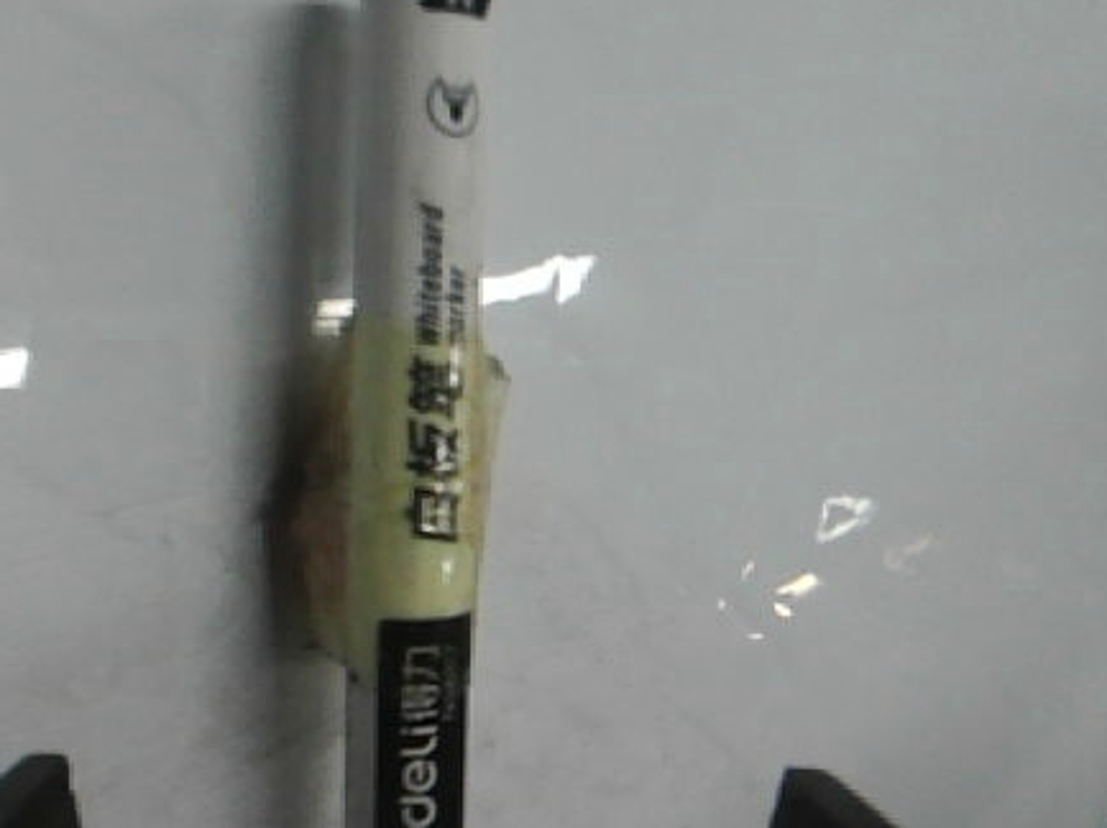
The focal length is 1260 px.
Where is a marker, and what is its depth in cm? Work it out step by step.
Position in the image: (415, 491)
Edges: (349, 503), (482, 505)
Size in the image = sqrt((482 - 349)^2 + (505 - 503)^2) = 133 px
Physical size: about 1.5 cm
Distance = focal length * physical size / size in the image = 1260 * 1.5 / 133 = 14.2 cm
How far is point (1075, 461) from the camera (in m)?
0.28
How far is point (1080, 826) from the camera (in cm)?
31.1
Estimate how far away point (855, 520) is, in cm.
23.8
